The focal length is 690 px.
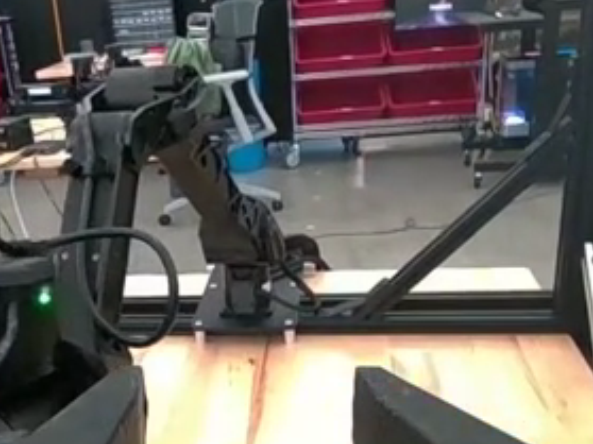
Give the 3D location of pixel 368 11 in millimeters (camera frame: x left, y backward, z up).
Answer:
(-428, -4571, 1314)

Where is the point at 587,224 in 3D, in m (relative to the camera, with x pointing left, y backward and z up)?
(-0.297, -0.767, -0.004)

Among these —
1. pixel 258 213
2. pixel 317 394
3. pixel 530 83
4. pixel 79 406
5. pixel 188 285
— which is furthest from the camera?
pixel 530 83

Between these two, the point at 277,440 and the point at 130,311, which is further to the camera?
the point at 130,311

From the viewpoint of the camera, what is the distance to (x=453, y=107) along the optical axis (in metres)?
4.717

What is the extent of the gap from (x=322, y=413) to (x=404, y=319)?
19.0cm

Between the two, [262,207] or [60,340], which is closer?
[60,340]

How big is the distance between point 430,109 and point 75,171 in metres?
4.406

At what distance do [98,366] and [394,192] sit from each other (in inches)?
142.97

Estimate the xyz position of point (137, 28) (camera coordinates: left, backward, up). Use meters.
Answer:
(1.090, -4.676, 1.310)

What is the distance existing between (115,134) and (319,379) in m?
0.359

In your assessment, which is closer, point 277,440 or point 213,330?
point 277,440

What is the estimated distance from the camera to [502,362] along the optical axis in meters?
0.757

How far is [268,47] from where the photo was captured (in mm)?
4616

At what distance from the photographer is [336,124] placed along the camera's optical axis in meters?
4.725

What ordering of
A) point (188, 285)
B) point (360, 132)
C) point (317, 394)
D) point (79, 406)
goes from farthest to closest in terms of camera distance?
point (360, 132) → point (188, 285) → point (317, 394) → point (79, 406)

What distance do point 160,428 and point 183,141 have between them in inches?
11.06

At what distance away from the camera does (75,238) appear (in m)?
0.450

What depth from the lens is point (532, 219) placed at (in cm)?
331.5

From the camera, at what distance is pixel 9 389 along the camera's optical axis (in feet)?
1.174

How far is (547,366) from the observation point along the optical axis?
747mm

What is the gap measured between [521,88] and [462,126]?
45.1 centimetres

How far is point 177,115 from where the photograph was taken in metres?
0.567
